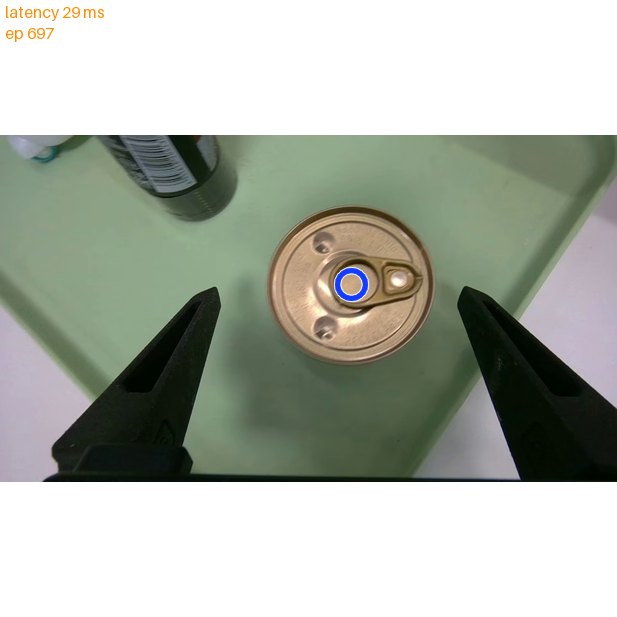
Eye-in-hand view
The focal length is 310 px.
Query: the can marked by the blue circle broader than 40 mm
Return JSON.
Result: {"result": true}
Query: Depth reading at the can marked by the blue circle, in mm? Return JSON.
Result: {"result_mm": 124}
